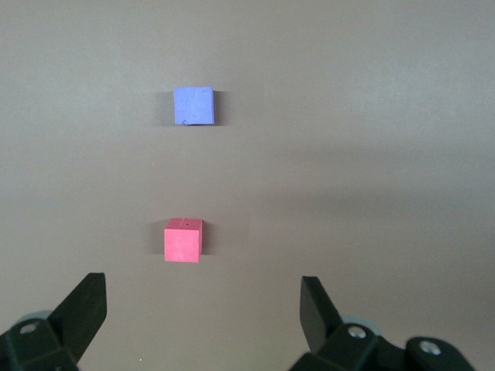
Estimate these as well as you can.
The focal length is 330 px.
**Question:** Do you know how far the fingertips are from the red block?
**Answer:** roughly 0.413 meters

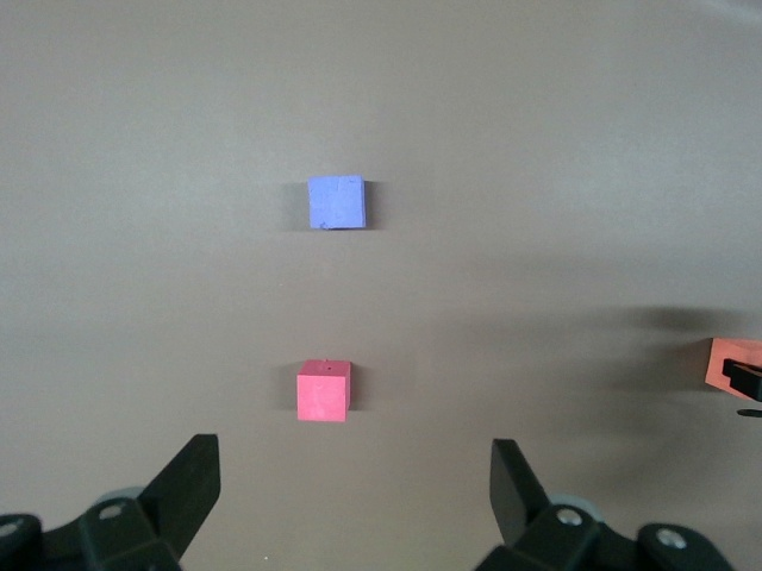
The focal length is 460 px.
**Question:** Do you know how far the fingertips are from the pinkish-red cube located at (323, 390)?
**Answer:** roughly 0.411 meters

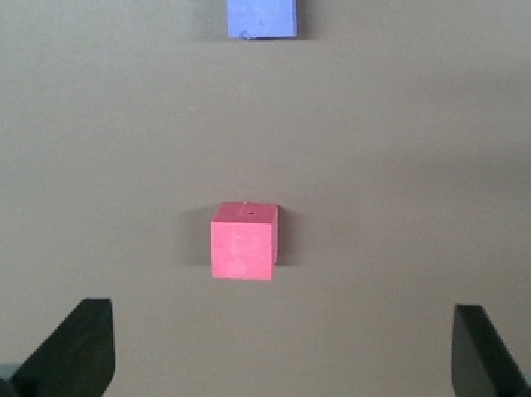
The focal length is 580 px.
**Question:** Do you know how far the fingertips are from the red block?
**Answer:** roughly 0.410 meters

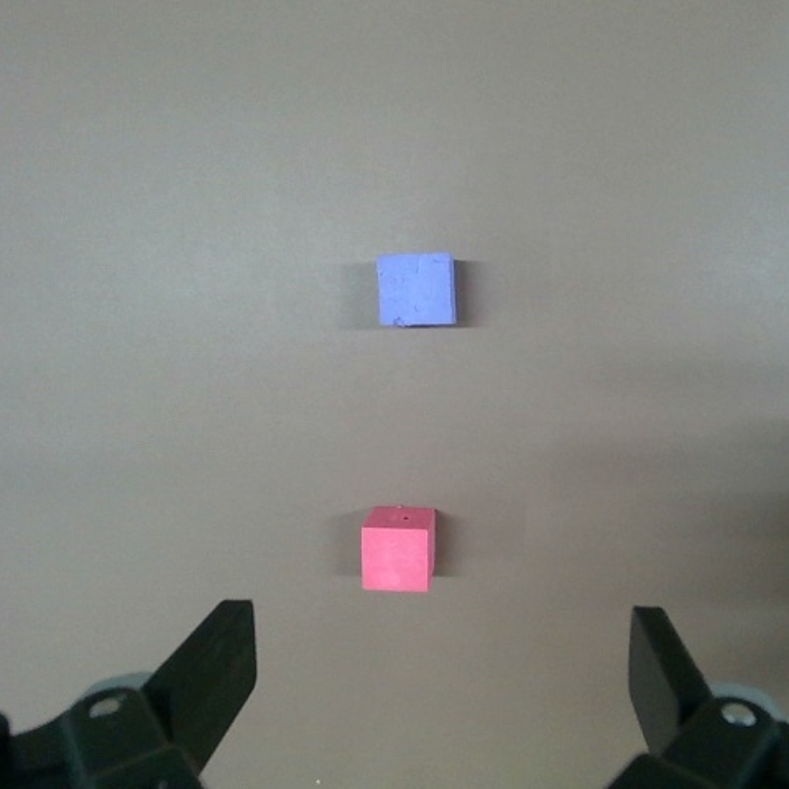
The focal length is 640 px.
**Question:** Do you know how far the fingertips are from the pinkish-red cube located at (398, 549)?
**Answer:** roughly 0.413 meters

